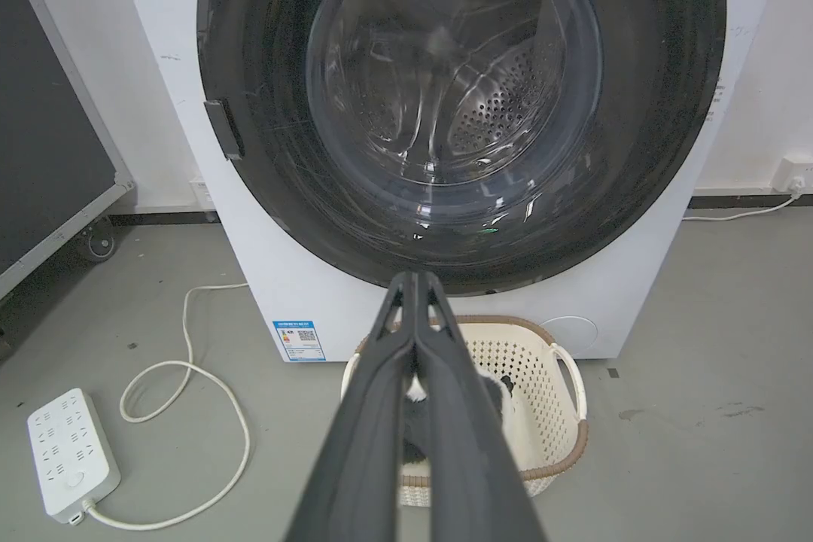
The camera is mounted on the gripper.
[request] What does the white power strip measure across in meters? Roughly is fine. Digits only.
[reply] 0.12
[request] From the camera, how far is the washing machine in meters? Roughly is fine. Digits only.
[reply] 0.51
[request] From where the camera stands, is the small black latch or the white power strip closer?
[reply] small black latch
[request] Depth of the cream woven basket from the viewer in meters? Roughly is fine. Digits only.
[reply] 0.53
